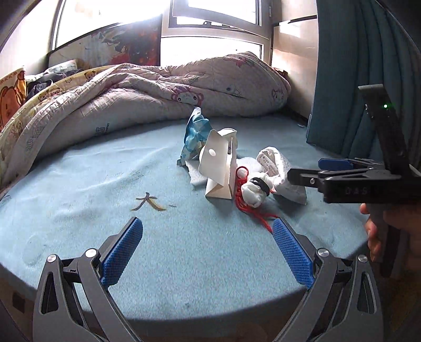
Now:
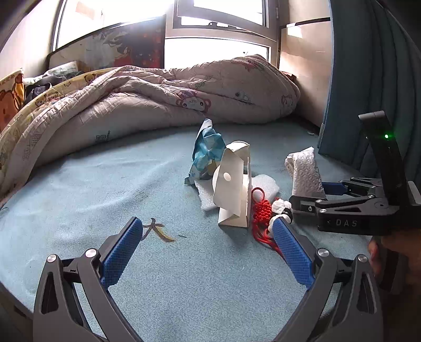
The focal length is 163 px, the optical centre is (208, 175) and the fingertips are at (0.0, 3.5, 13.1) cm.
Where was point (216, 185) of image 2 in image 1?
[202, 158]
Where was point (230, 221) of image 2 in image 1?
[215, 192]
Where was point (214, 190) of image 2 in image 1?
[200, 162]
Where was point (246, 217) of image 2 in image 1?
[229, 188]
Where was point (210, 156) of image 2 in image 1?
[199, 137]
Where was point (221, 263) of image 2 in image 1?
[207, 227]
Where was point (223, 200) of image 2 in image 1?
[208, 171]
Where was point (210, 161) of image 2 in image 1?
[199, 143]
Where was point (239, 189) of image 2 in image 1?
[223, 163]
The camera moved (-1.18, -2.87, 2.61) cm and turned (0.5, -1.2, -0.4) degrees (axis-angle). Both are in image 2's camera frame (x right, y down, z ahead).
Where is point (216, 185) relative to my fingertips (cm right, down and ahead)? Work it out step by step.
Same point in image 1: (202, 158)
Lens distortion: small
Without the rotation = (202, 158) rotated by (-0.5, 1.2, 0.4) degrees = (206, 159)
Disparity in y = 159 - 185 = -26 px
Pixels from centre = 159 - 175 = -16 px
Depth = (focal length * move down - pixels from centre * move ahead) / disparity = (163 * (-2.87) - (-16) * 2.61) / (-26) = (-467.81 - (-41.76)) / (-26) = -426.05 / (-26) = 16.4 cm
Right of the camera = (x - centre x) * depth / focal length = (216 - 208) * 16.4 / 163 = 0.8 cm
Down from the camera = (y - centre y) * depth / focal length = (185 - 175) * 16.4 / 163 = 1.0 cm
Offset = (right, down, depth) - fingertips = (0.8, 1.0, 16.4) - (0.0, 3.5, 13.1) = (0.8, -2.5, 3.3) cm
If I closed now, would that point be between the fingertips? no
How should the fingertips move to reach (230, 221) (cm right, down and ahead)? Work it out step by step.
Same point in image 1: (215, 192)
Lens distortion: small
Without the rotation = (215, 192) rotated by (-0.5, 1.2, 0.4) degrees = (218, 194)
Disparity in y = 194 - 221 = -27 px
Pixels from centre = 194 - 175 = 19 px
Depth = (focal length * move down - pixels from centre * move ahead) / disparity = (163 * (-2.87) - 19 * 2.61) / (-27) = (-467.81 - 49.59) / (-27) = -517.4 / (-27) = 19.2 cm
Right of the camera ≈ 2.6 cm
Down from the camera ≈ 5.6 cm
Offset = (right, down, depth) - fingertips = (2.6, 5.6, 19.2) - (0.0, 3.5, 13.1) = (2.6, 2.1, 6.1) cm
If I closed now, would that point be between the fingertips? no
